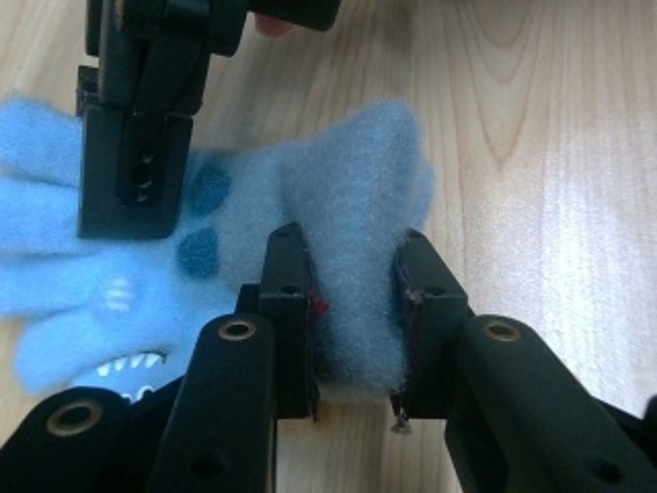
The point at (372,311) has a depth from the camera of 8.1 centimeters.
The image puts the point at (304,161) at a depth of 9.7 centimeters.
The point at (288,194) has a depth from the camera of 9.7 centimeters.
